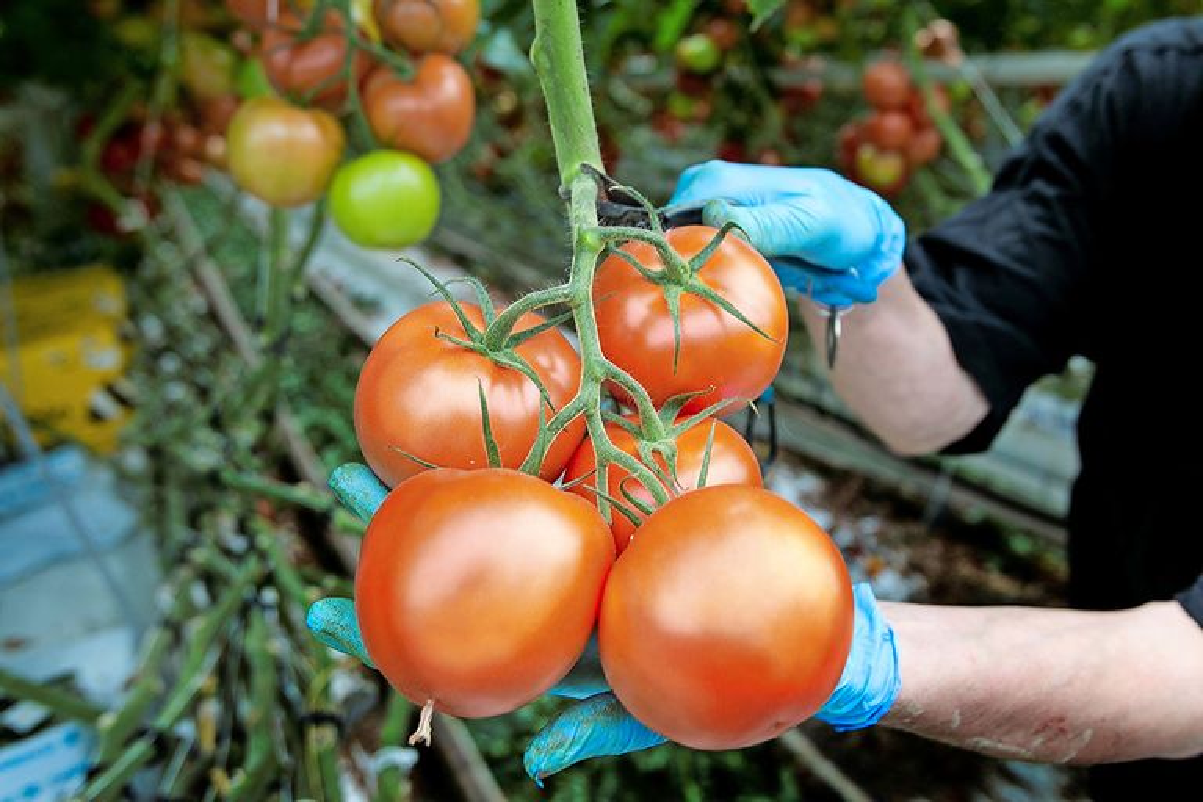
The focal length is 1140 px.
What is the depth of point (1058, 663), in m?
0.55
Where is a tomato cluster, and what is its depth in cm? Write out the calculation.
Location: (542, 531)
Endpoints: (406, 315), (810, 715)
Span in pixels = sqrt((810 - 406)^2 + (715 - 315)^2) = 569 px
True span: about 17.8 cm
Depth = focal length * true span / span in pixels = 1140 * 17.8 / 569 = 35.7 cm
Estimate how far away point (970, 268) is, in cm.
79.3
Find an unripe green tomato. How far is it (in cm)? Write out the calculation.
Location: (386, 199)
Endpoints: (329, 201), (437, 198)
Span in pixels = sqrt((437 - 329)^2 + (201 - 198)^2) = 108 px
True span: about 6.5 cm
Depth = focal length * true span / span in pixels = 1140 * 6.5 / 108 = 68.6 cm
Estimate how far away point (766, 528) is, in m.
0.35
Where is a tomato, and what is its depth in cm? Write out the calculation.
Location: (727, 617)
Endpoints: (661, 733), (790, 505)
Span in pixels = sqrt((790 - 661)^2 + (733 - 505)^2) = 262 px
True span: about 7.9 cm
Depth = focal length * true span / span in pixels = 1140 * 7.9 / 262 = 34.4 cm
